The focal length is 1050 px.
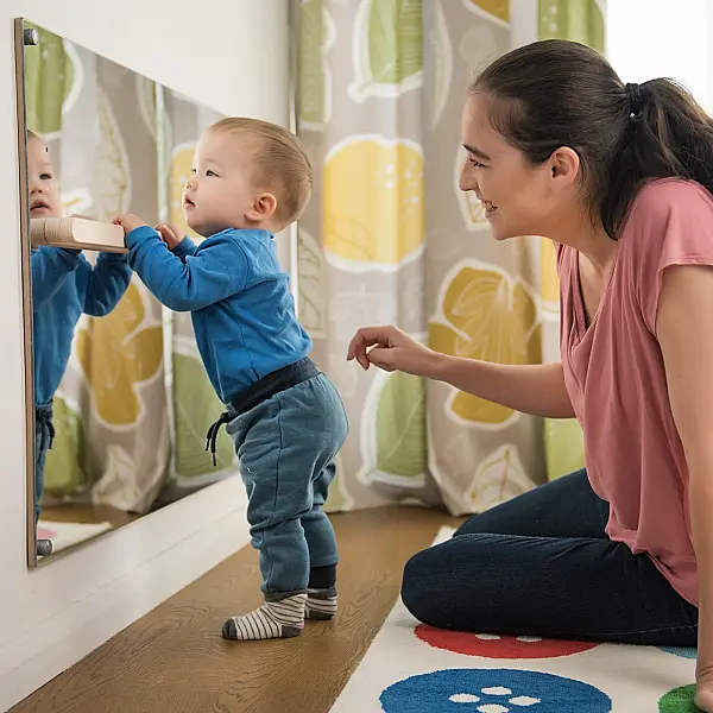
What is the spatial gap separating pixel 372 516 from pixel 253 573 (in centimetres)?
60

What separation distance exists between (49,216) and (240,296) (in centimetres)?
32

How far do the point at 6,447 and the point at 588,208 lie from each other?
85 centimetres

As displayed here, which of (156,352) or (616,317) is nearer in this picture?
(616,317)

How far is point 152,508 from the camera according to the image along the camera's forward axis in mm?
1866

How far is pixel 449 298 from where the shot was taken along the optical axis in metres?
2.65

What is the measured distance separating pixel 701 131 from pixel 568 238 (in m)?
0.23

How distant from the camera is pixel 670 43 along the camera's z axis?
102 inches

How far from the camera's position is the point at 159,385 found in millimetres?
1950

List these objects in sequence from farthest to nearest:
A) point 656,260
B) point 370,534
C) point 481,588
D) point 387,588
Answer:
1. point 370,534
2. point 387,588
3. point 481,588
4. point 656,260

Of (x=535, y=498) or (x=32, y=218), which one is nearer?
(x=32, y=218)

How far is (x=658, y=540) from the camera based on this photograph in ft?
4.67

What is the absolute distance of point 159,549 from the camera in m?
1.89

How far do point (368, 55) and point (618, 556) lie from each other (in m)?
1.61

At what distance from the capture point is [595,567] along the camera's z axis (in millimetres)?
1513

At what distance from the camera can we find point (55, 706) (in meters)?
1.37

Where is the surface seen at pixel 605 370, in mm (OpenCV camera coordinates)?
(341, 19, 1437)

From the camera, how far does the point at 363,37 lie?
2.67 meters

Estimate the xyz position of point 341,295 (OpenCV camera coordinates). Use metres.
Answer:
(-0.04, -0.16, 2.69)

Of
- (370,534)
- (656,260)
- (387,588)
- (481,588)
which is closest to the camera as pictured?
(656,260)

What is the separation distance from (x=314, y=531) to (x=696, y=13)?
1675mm

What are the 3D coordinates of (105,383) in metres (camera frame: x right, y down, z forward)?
(-0.41, 0.04, 1.71)

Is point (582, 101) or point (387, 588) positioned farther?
point (387, 588)
